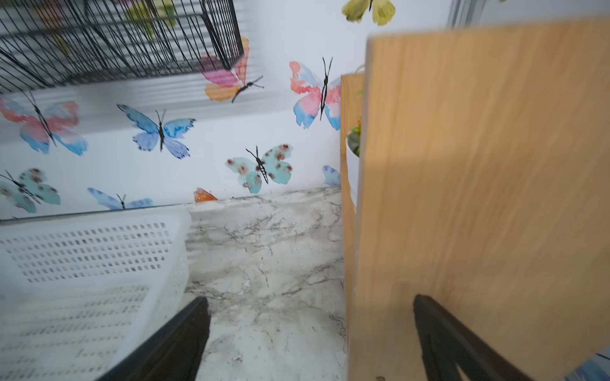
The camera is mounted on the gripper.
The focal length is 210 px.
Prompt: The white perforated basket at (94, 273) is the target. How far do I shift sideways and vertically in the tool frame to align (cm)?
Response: left: 34.5 cm; down: 17.9 cm

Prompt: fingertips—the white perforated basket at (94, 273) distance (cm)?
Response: ~43.1 cm

